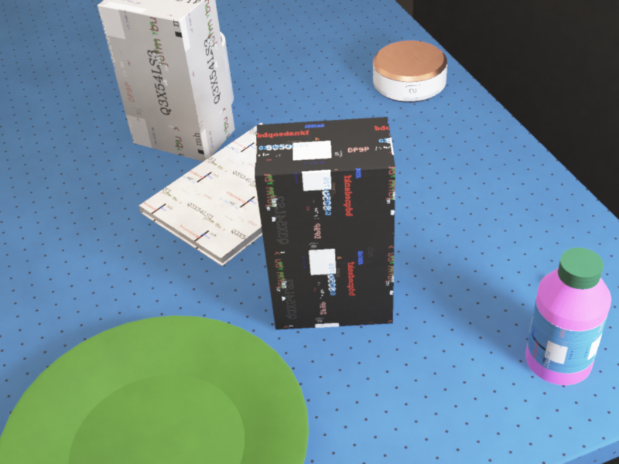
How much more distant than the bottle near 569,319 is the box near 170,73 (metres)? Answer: roughly 0.219 meters
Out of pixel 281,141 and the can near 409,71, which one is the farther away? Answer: the can near 409,71
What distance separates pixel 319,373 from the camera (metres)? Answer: roughly 0.667 meters
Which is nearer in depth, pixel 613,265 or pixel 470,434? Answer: pixel 470,434
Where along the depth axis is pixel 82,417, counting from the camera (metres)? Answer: roughly 0.643 meters
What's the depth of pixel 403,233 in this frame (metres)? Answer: roughly 0.780 meters
